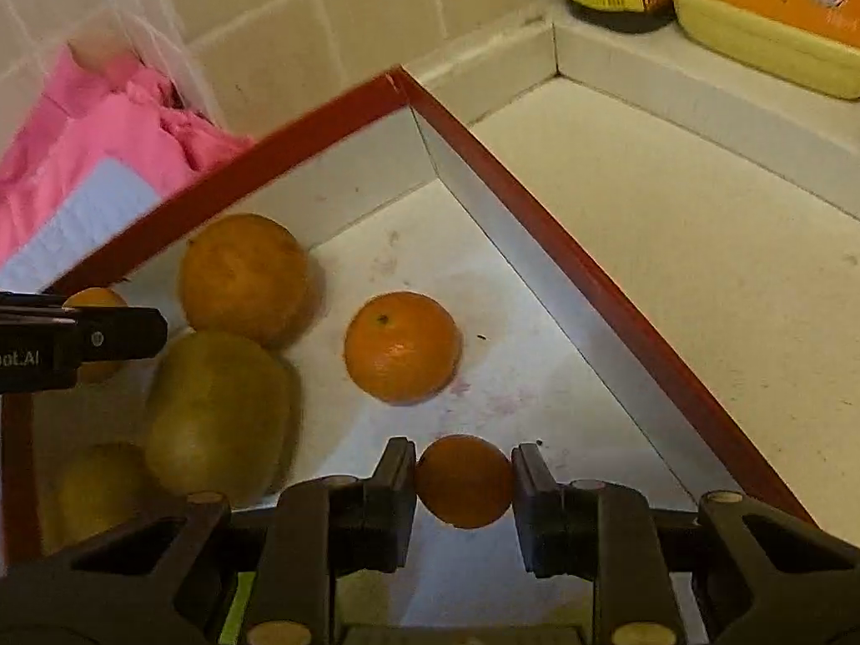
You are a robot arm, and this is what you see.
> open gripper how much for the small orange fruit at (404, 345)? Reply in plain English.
Something like 41 mm.
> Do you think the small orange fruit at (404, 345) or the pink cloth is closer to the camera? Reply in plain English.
That's the small orange fruit.
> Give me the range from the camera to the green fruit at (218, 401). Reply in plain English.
About 202 mm.
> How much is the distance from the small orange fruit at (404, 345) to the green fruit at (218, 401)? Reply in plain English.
~68 mm
